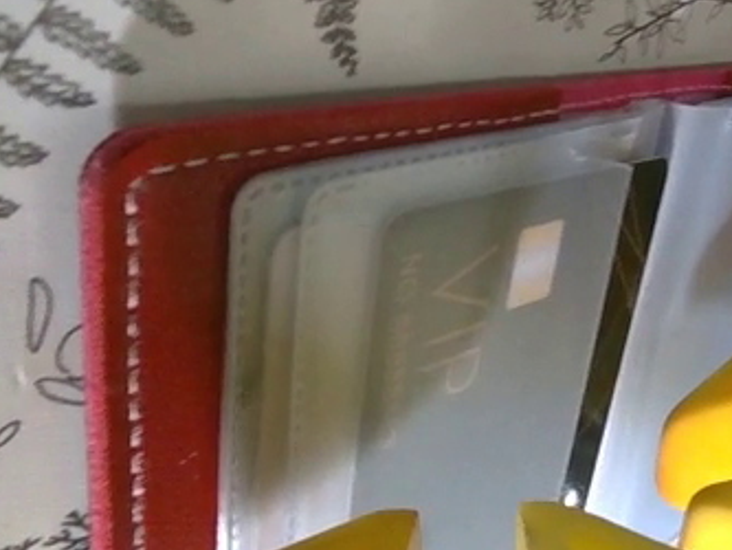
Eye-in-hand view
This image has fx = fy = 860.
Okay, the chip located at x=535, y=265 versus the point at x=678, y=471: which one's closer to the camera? The chip located at x=535, y=265
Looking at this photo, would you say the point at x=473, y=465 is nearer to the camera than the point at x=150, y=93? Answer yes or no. No
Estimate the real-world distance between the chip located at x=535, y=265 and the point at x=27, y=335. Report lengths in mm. Approximately 61 mm
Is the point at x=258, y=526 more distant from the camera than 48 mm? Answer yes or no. Yes
